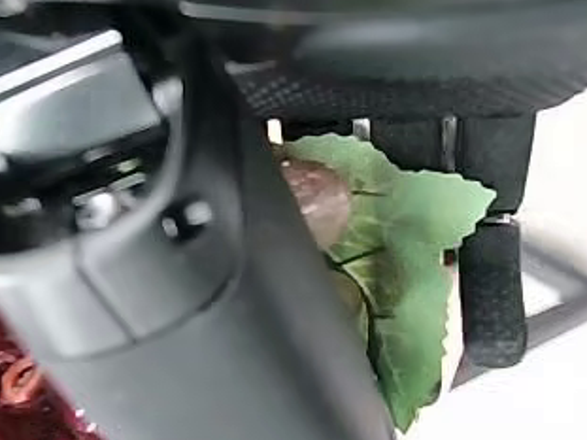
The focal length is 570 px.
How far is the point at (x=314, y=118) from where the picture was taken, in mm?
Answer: It's about 83 millimetres away.
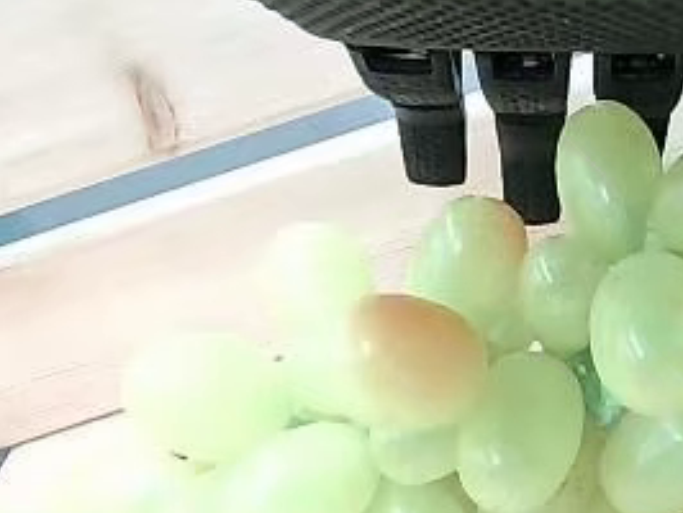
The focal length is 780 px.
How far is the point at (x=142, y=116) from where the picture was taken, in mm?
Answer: It's about 232 millimetres away.
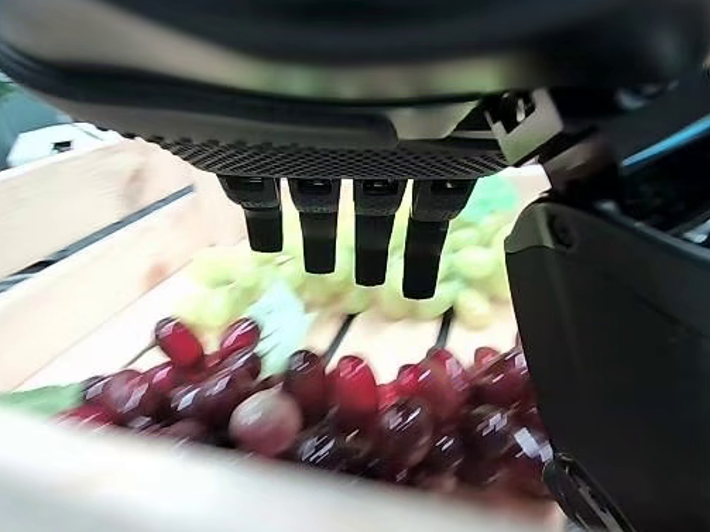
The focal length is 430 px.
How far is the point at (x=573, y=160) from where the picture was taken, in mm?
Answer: It's about 63 millimetres away.
